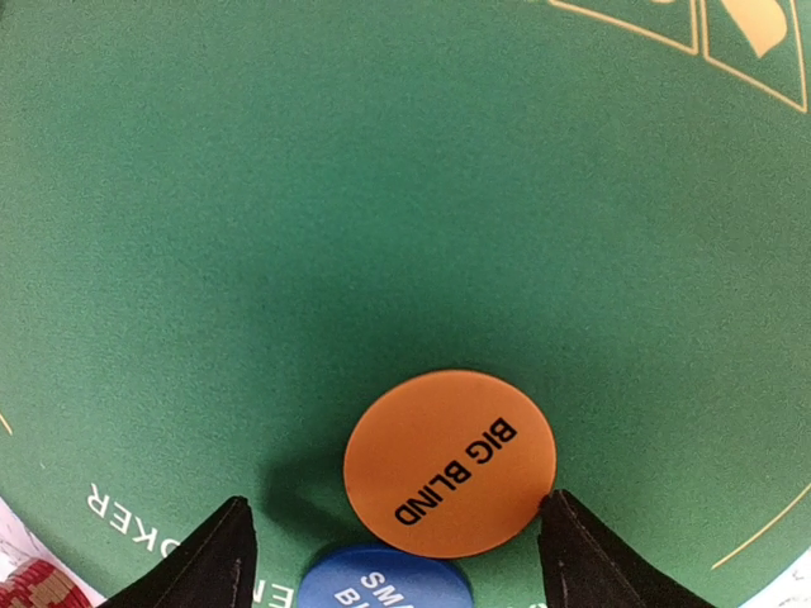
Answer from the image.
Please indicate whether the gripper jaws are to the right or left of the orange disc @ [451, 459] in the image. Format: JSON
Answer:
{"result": "left"}
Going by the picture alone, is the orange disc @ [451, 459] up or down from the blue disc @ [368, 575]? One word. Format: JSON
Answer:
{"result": "up"}
